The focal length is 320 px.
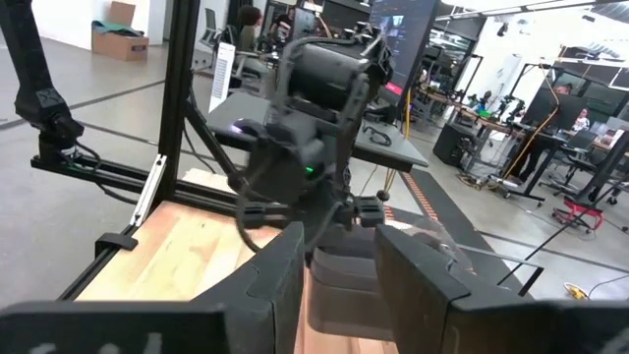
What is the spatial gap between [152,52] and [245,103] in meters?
5.320

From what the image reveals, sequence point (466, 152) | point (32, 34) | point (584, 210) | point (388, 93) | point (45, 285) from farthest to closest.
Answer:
point (466, 152), point (584, 210), point (45, 285), point (388, 93), point (32, 34)

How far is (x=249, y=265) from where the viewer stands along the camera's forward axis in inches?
2.85

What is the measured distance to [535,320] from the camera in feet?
0.137

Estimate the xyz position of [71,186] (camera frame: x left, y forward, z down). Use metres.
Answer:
(1.487, 1.941, 0.046)

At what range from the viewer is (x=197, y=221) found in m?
0.674

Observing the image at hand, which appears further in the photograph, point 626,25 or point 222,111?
point 626,25

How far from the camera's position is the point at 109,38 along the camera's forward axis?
4.553 meters

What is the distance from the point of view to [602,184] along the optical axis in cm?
342.7

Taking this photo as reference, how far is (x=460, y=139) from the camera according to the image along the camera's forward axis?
14.052ft

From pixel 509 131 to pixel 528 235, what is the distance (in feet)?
4.297

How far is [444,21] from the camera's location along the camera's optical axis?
482.5 centimetres

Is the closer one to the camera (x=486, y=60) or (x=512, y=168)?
(x=512, y=168)

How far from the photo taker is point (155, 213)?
2.150 feet

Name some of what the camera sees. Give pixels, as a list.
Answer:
- gray basket (343, 267)

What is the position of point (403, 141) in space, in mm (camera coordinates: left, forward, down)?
(-350, 1226, -145)

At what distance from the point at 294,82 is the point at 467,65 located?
213.31 inches

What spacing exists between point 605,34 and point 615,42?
0.161m
